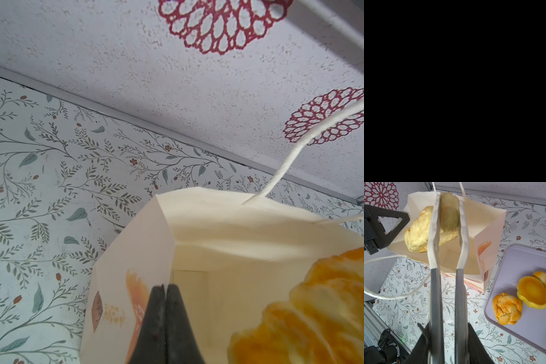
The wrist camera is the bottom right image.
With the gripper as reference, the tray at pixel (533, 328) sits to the right.
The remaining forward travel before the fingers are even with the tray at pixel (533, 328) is 13.7 centimeters.
